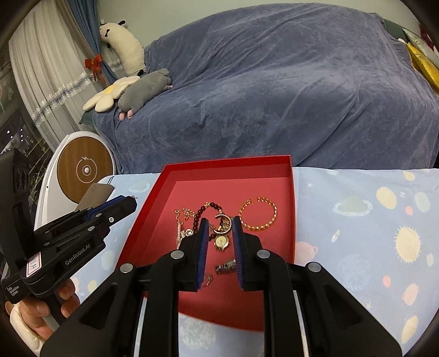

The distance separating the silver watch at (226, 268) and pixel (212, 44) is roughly 119.6 centimeters.
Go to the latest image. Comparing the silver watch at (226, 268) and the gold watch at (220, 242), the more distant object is the gold watch.
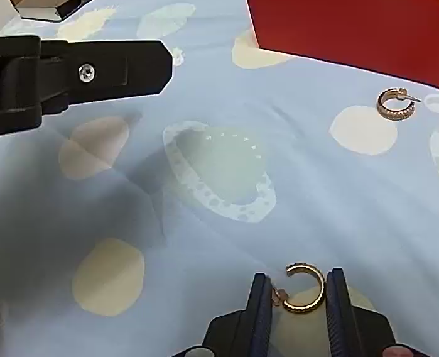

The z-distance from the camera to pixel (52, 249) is 17.0 centimeters.
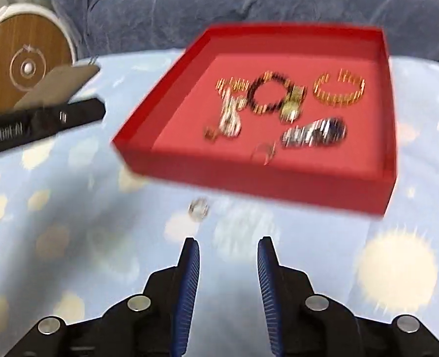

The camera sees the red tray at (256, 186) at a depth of 23.5 centimeters.
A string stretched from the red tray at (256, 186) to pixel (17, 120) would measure 17.4 centimeters.
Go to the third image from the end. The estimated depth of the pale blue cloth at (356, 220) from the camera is 18.0 centimeters.
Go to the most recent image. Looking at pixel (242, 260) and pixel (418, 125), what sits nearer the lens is pixel (242, 260).
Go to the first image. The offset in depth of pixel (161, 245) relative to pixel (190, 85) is -66.7 centimeters.
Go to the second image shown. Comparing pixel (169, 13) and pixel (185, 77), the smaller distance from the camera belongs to pixel (185, 77).
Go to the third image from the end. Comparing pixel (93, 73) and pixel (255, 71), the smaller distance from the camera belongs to pixel (255, 71).
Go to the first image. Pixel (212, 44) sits 85.8 centimeters from the camera.
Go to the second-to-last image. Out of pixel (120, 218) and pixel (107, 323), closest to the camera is pixel (107, 323).
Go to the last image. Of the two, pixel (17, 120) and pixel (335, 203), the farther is pixel (335, 203).
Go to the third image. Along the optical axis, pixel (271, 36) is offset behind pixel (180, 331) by 29.0 centimeters.
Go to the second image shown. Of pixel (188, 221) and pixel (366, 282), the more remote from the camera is pixel (188, 221).
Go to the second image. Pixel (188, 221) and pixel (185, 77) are 10.0 centimeters apart.
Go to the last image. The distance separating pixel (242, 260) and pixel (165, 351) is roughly 15.6 centimeters.
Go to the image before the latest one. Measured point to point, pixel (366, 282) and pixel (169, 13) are 25.0 centimeters apart.
